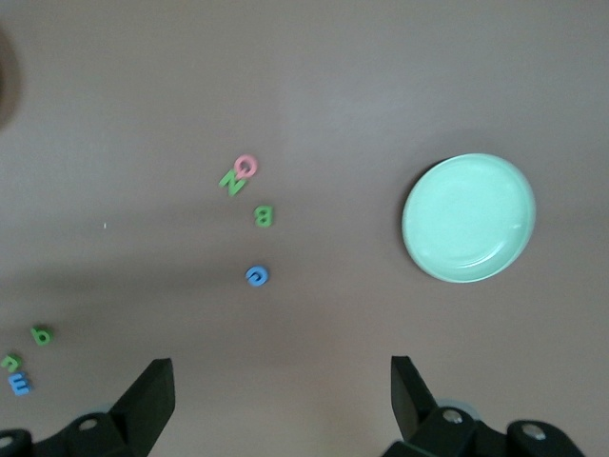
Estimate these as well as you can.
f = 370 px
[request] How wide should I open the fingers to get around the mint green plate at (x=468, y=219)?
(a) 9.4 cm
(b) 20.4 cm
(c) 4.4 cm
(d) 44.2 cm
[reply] (b) 20.4 cm
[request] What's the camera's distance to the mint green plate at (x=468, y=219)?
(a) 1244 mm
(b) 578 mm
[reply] (b) 578 mm
